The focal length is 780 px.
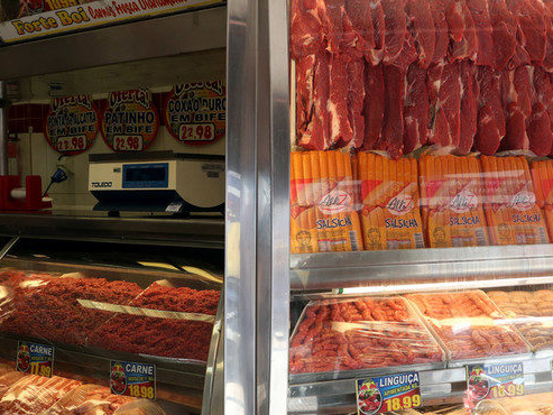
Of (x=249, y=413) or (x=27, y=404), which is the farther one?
(x=27, y=404)

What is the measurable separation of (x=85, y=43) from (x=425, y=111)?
1257mm

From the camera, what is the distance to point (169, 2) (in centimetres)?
266

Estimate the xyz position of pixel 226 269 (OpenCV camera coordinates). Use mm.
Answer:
(-137, 173, 2195)

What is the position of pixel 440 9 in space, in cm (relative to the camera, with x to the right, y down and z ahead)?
(58, -71, 275)

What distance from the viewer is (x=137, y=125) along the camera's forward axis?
439 centimetres

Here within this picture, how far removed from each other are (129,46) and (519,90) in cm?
147

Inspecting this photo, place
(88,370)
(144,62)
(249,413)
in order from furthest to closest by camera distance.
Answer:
1. (144,62)
2. (88,370)
3. (249,413)

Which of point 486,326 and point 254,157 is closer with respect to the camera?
point 254,157

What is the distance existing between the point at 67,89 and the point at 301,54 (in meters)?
2.06

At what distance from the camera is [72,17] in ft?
9.86

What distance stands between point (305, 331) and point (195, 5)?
3.67ft

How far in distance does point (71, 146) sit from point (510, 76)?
2693mm

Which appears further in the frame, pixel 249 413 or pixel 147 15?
pixel 147 15

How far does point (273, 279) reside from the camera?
2.20m

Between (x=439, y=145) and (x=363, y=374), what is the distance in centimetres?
90

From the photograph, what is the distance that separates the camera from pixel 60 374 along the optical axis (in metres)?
2.80

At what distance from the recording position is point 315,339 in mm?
2526

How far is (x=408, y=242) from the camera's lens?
8.70ft

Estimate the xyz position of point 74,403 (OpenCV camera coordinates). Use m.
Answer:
(-0.70, 0.68, 2.82)

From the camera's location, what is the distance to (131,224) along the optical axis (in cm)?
275

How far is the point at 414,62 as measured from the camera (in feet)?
9.16

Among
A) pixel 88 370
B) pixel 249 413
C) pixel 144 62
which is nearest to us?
pixel 249 413
